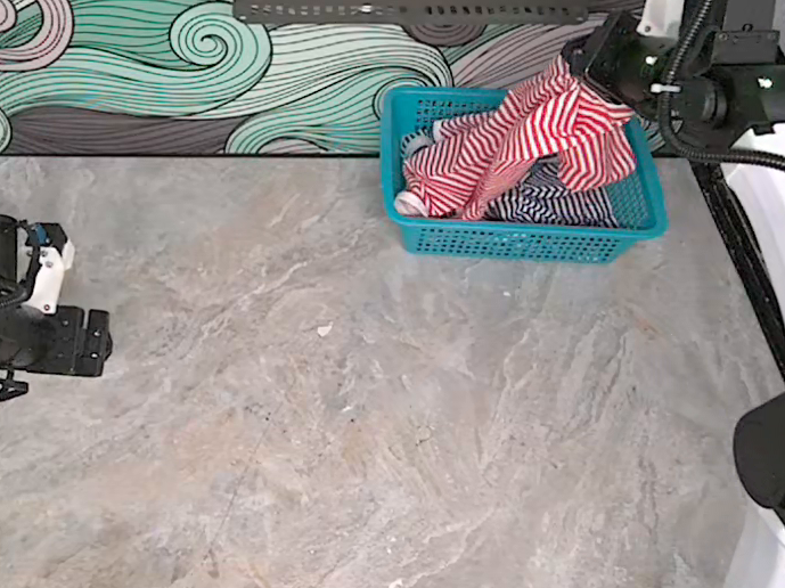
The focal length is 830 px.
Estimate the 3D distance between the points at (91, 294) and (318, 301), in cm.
29.9
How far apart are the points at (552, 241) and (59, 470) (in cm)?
66.4
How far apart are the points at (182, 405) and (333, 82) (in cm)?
50.2
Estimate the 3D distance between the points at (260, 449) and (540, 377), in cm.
34.9
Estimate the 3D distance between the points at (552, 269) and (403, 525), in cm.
41.0
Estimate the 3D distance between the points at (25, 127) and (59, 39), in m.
0.171
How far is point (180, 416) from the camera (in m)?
0.971
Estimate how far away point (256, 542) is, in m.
0.875
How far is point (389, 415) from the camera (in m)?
0.971
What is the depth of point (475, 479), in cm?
92.0
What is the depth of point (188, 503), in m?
0.902
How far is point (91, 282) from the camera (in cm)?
110.1
